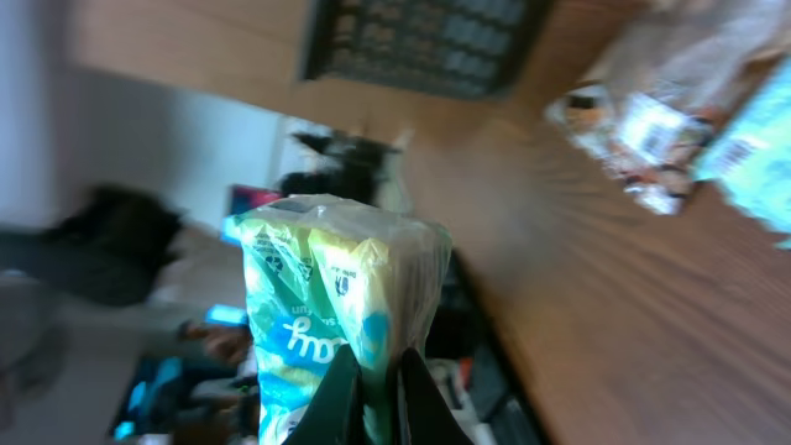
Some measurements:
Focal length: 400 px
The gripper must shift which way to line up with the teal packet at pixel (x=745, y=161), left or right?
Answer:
right
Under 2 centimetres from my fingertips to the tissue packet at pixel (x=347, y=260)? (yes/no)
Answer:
no
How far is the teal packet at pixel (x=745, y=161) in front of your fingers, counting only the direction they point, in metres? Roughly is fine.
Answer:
approx. 0.16 metres
